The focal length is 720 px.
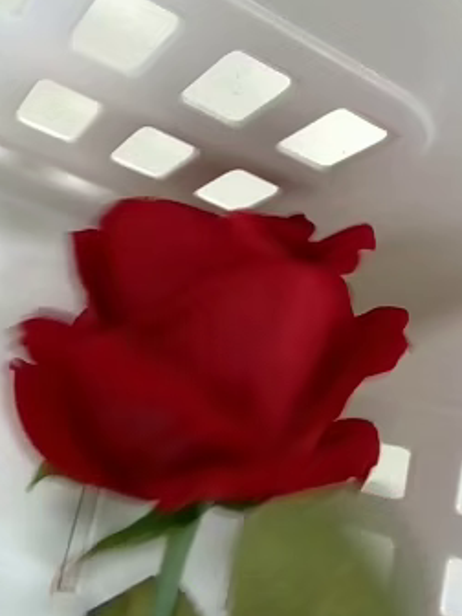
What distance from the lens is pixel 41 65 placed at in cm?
13.9

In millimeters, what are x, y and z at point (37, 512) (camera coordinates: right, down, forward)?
(-47, 50, 173)

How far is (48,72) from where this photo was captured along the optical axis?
0.461 feet

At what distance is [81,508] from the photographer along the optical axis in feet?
0.581

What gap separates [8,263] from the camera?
0.174 metres

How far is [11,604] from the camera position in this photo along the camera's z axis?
0.548ft

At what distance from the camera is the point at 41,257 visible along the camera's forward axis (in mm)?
179

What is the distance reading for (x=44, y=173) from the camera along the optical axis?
17.4 centimetres

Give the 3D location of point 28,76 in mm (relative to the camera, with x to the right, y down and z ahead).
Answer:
(-40, -46, 142)

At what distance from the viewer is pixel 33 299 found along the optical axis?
0.177 meters

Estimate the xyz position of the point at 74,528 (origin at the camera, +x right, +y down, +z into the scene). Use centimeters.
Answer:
(-3.9, 5.5, 17.7)

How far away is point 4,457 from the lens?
171mm
